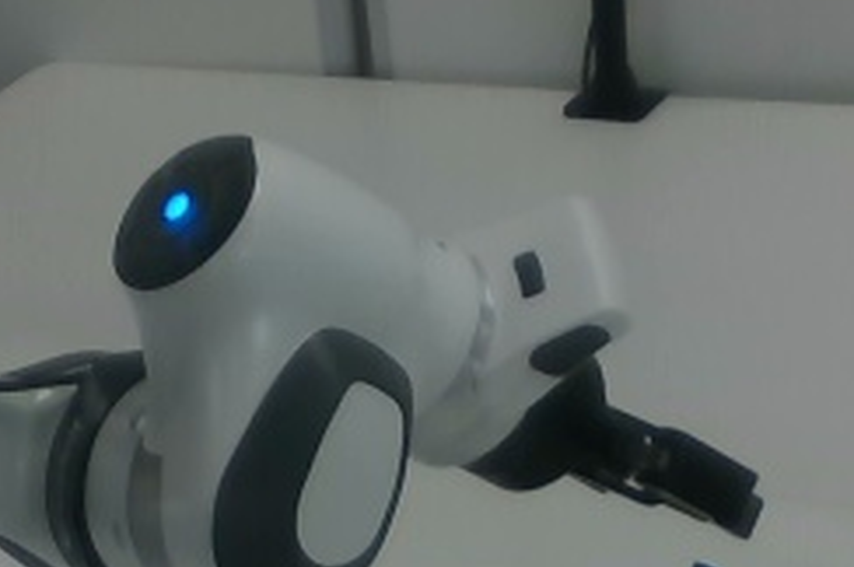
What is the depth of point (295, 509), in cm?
77.1
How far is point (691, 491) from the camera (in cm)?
91.8
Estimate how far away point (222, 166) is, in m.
0.78
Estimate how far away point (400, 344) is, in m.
0.82
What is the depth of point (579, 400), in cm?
90.6
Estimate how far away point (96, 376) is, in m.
0.85
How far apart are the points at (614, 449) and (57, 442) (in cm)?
25.0
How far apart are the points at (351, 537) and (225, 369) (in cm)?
7.9
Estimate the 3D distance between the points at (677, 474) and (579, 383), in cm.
5.8
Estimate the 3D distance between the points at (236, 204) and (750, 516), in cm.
33.4
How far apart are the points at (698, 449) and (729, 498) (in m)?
0.04
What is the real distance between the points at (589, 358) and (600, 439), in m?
0.04
